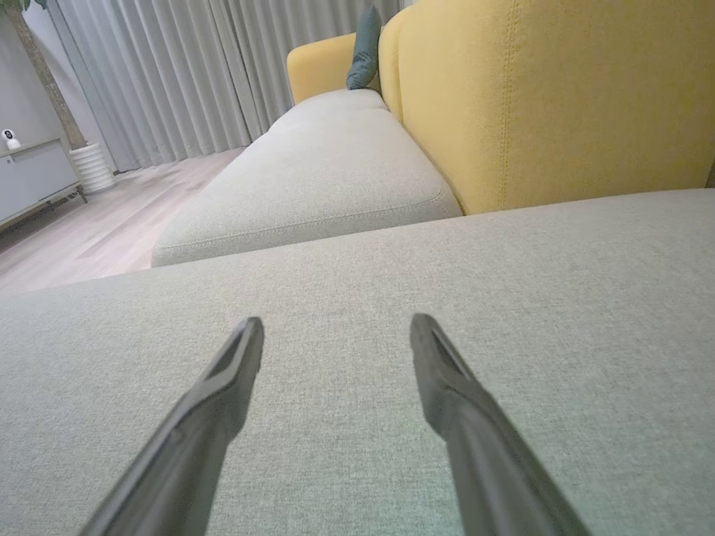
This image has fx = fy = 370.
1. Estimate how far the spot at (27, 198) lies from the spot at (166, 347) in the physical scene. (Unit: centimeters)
285.6 centimeters.
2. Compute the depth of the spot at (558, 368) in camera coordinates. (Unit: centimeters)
20.1 centimeters.
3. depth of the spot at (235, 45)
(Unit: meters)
3.262 meters.
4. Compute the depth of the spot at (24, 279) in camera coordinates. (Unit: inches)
61.1 inches.
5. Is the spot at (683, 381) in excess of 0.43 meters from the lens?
No.
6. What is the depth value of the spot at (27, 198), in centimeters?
223.9 centimeters.
